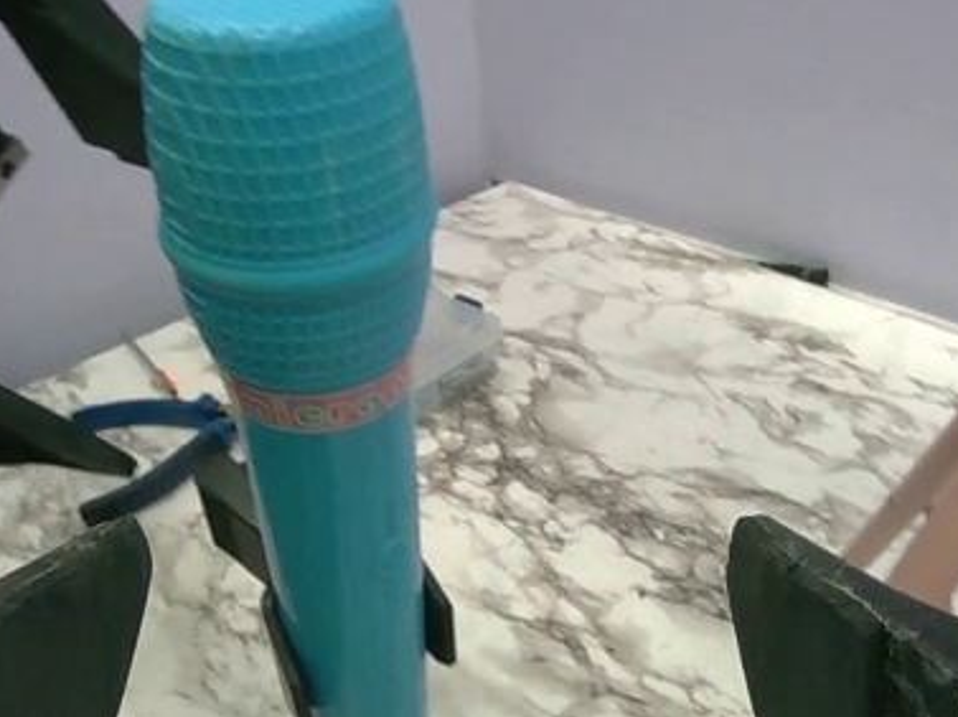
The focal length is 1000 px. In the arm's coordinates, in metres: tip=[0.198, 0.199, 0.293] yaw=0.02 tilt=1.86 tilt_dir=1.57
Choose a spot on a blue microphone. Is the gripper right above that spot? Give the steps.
Blue microphone: pixel (285, 113)
Spot straight below the gripper: below the picture
Offset right in the picture ≈ -0.014 m
Offset up in the picture ≈ 0.018 m
Picture right, in the arm's axes = (cos(yaw), sin(yaw)) = (cos(0.02), sin(0.02)) = (1.000, 0.020)
Picture up, in the arm's axes = (-sin(yaw), cos(yaw)) = (-0.020, 1.000)
Move = offset right × picture right + offset up × picture up = -0.014 × (1.000, 0.020) + 0.018 × (-0.020, 1.000) = (-0.014, 0.018) m
Target = tip + move = (0.198, 0.199) + (-0.014, 0.018) = (0.184, 0.217) m
Distance to move = √((-0.014)² + 0.018²) = 0.023 m
Lined up (within 0.02 m)? 0.023 ≥ 0.02, so no
